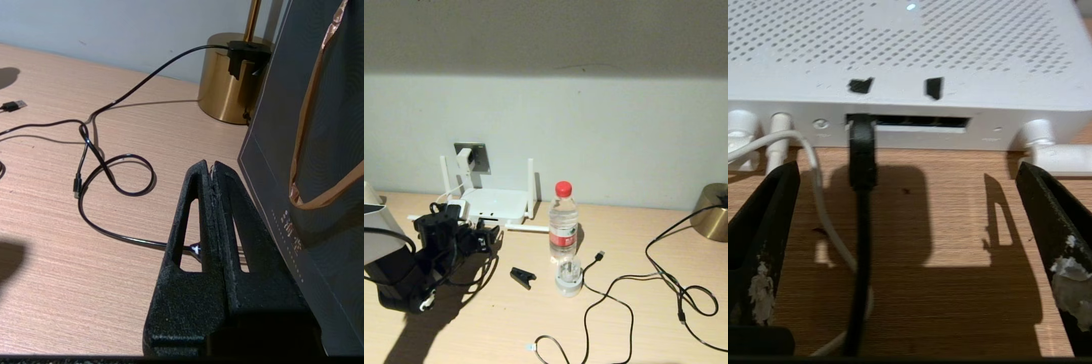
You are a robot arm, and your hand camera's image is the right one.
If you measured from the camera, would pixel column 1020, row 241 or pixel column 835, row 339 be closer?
Pixel column 835, row 339
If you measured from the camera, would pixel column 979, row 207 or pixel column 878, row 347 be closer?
Pixel column 878, row 347
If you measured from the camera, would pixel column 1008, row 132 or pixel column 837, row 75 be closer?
Pixel column 837, row 75
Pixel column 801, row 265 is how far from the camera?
0.125 m
